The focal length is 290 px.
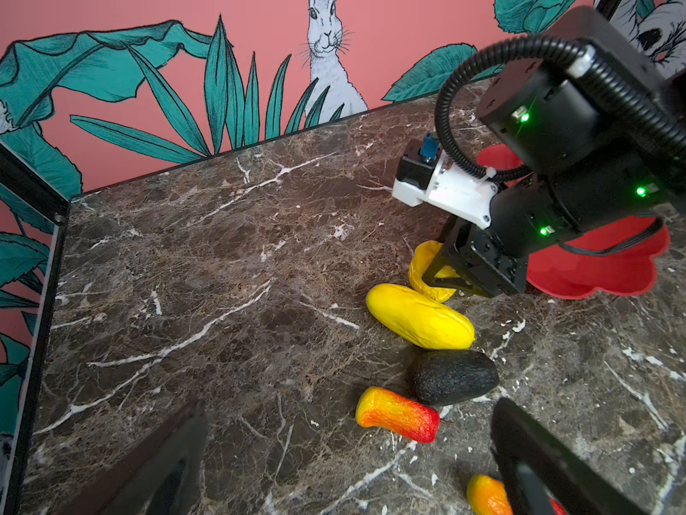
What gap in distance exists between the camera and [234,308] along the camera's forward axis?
0.383m

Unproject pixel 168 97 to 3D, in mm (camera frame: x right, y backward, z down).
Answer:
(-277, -459, -238)

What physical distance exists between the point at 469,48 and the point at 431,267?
21.87 inches

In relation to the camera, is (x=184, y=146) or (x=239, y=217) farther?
(x=184, y=146)

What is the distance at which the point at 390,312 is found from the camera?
1.053 feet

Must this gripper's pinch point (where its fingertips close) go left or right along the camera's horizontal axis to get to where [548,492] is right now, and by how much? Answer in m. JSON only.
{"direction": "right", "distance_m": 0.055}

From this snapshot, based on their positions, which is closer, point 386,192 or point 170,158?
point 386,192

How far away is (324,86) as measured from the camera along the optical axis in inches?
21.11

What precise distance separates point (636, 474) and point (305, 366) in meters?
0.339

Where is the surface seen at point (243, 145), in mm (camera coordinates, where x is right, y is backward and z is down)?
(-191, -559, -203)

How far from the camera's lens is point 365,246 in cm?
42.2

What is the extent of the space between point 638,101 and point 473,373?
0.801 feet

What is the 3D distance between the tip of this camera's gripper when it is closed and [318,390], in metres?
0.250

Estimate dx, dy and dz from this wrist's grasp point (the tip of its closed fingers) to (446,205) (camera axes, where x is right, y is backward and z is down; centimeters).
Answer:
(8.3, -13.8, -8.9)

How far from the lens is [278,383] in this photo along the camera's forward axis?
13.10 inches

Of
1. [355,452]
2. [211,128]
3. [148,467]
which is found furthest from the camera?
[211,128]

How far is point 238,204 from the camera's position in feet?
1.576

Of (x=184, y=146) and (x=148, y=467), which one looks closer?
(x=148, y=467)

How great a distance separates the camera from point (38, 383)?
1.152 feet

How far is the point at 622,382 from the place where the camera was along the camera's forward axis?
313mm

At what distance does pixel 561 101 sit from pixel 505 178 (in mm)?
77

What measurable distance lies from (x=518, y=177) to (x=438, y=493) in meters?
0.276

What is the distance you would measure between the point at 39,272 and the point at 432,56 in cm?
77.4

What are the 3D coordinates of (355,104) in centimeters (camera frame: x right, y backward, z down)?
(2.6, -58.8, -29.5)

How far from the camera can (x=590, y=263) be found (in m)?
0.367

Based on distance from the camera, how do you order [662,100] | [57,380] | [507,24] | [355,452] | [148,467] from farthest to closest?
[507,24], [57,380], [355,452], [662,100], [148,467]

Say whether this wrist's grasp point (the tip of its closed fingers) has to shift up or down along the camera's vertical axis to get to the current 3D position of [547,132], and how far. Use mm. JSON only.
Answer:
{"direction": "up", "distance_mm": 114}
